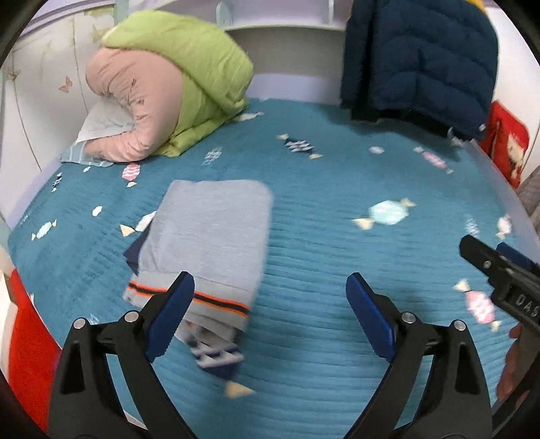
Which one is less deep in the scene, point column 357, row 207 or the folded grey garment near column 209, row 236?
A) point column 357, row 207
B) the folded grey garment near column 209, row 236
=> B)
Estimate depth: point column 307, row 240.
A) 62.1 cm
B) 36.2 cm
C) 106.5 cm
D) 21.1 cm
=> B)
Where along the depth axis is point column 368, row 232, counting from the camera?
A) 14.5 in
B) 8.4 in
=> A)
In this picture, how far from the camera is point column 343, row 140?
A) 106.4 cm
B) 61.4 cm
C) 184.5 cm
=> B)
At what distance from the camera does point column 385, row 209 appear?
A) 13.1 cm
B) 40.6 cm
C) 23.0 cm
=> B)
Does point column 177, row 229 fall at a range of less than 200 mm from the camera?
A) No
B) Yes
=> A)
